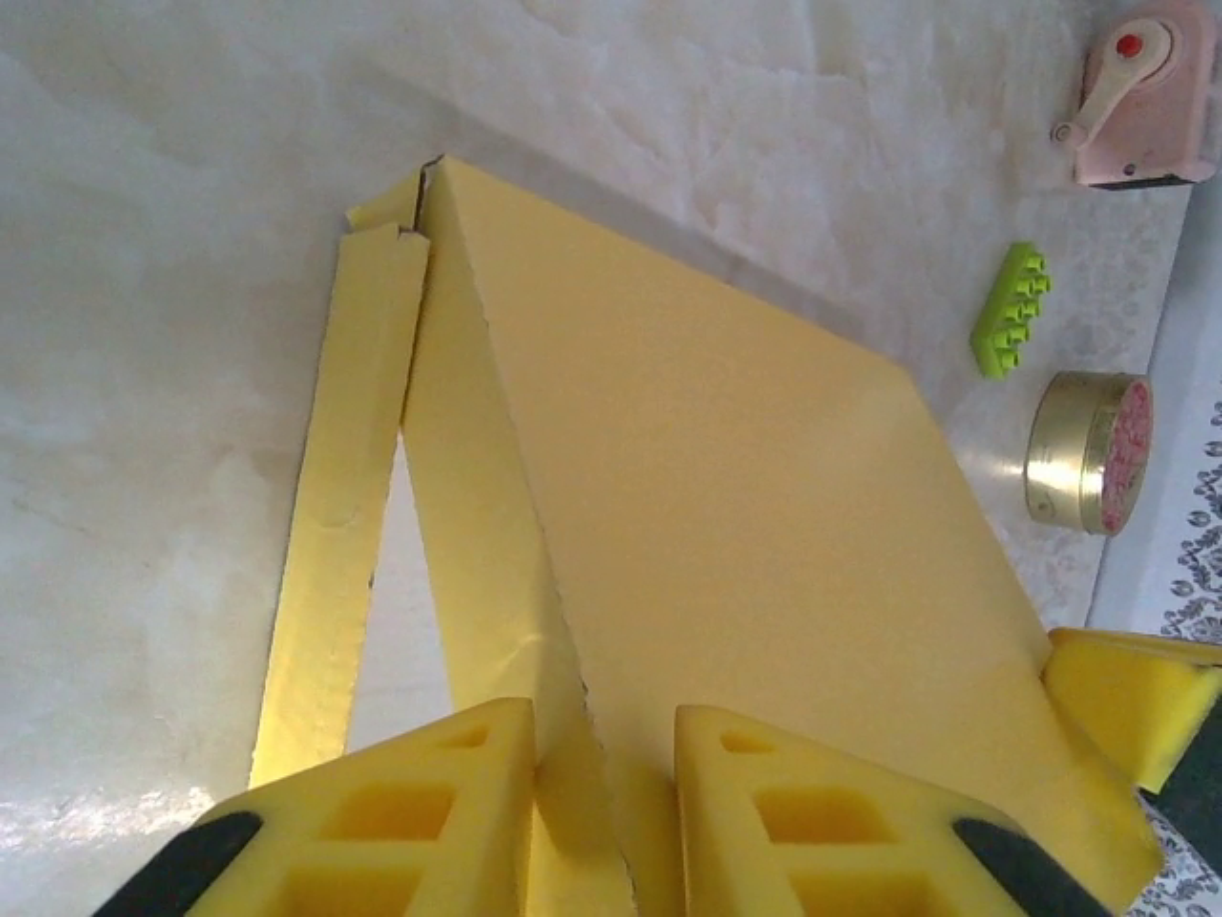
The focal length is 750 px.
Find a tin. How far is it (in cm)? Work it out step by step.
Position in the image: (1089, 449)
Edge pixels: (1072, 528), (1103, 372)
Size in pixels = sqrt((1103 - 1072)**2 + (528 - 372)**2) = 159 px
Actual size ~ 9.3 cm
Depth = focal length * actual size / size in pixels = 750 * 9.3 / 159 = 43.9 cm
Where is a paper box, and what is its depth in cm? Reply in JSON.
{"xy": [726, 478], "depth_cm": 14.9}
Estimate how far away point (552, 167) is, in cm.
18.6
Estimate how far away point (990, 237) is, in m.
0.360
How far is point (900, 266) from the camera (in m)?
0.306
